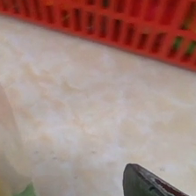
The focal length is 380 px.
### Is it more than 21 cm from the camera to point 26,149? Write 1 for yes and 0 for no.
1

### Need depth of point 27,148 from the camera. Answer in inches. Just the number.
14.8

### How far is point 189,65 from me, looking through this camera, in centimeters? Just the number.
42.1

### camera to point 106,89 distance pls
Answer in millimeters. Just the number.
420

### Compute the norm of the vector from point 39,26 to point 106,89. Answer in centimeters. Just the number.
11.7

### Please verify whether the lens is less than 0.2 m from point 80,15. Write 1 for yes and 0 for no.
0

